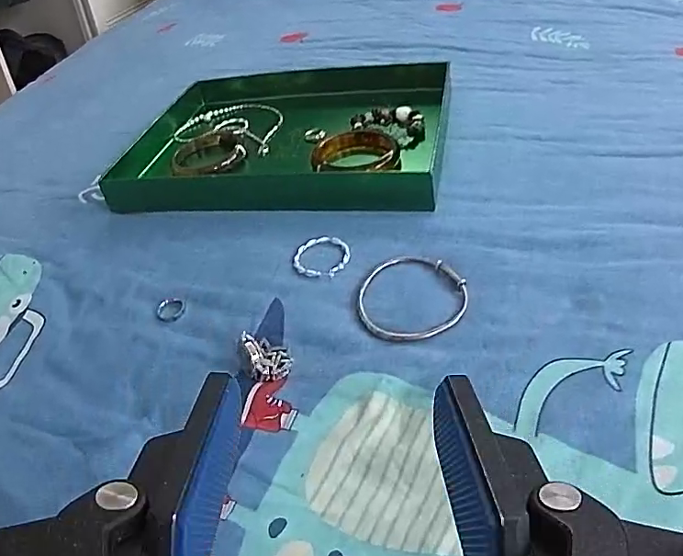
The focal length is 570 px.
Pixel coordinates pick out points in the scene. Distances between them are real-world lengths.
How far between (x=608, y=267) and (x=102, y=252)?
0.40m

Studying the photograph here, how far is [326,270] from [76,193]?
0.32 m

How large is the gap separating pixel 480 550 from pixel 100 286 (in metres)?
0.41

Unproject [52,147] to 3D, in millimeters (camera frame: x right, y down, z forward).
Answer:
(-381, -167, 662)

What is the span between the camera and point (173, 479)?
0.08 meters

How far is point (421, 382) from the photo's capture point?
30.9cm

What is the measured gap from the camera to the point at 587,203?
0.40 m

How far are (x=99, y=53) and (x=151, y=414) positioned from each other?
3.093ft

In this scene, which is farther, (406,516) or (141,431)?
(141,431)

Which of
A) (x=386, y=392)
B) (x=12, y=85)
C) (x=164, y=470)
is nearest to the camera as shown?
(x=164, y=470)

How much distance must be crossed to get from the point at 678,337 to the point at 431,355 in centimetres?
14.9

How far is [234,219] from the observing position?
451 mm

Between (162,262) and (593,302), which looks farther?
(162,262)

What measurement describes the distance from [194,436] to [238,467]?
213mm

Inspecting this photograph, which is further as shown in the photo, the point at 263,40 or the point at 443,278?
the point at 263,40

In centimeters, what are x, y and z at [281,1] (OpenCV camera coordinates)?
(-11.8, -54.0, 101.3)

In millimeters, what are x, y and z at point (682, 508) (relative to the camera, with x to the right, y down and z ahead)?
(162, 113, 220)

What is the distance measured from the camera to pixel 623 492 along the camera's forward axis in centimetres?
23.6

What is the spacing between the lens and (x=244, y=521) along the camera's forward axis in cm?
26.6

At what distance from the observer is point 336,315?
0.36 metres

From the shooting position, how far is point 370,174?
0.41 meters

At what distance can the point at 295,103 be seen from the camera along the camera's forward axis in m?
0.60

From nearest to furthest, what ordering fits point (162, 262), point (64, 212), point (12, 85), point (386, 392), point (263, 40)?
1. point (386, 392)
2. point (162, 262)
3. point (64, 212)
4. point (263, 40)
5. point (12, 85)
